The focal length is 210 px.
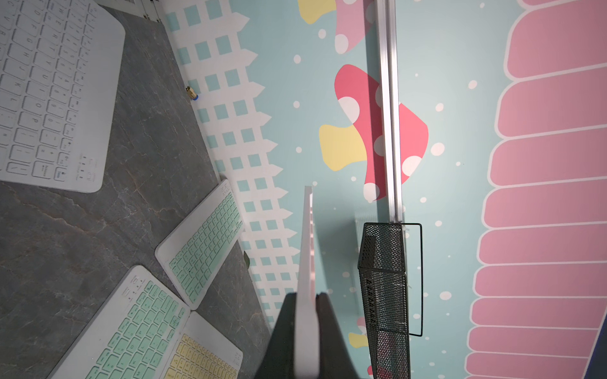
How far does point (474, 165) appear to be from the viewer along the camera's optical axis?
1.537ft

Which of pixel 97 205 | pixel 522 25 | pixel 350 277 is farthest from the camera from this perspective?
pixel 350 277

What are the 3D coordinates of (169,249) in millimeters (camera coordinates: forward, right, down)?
(373, -231, 96)

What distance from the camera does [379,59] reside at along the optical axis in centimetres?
38.9

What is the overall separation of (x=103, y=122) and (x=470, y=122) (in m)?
0.633

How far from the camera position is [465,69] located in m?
0.400

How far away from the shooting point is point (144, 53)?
361mm

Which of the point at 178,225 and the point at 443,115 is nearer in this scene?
the point at 178,225

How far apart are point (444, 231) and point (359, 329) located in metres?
0.417

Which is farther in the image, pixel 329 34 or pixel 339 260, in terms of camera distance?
pixel 339 260

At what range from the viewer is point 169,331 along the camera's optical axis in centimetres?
36.3

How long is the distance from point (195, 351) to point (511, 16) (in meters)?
0.799

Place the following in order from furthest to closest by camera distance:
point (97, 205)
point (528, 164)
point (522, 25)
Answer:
1. point (528, 164)
2. point (522, 25)
3. point (97, 205)

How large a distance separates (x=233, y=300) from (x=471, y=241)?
616 millimetres

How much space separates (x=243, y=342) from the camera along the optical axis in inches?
22.65

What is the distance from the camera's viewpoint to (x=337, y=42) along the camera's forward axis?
408mm

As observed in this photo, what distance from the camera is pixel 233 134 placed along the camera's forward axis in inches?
20.40

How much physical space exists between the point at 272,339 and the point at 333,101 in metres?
0.451

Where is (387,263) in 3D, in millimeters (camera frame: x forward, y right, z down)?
(399, 156, 128)

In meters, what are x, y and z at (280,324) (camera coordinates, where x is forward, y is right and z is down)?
(0.076, -0.008, 0.044)

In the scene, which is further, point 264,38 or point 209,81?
point 209,81

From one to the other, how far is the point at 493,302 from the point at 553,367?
300mm

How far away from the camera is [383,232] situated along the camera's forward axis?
0.481 m
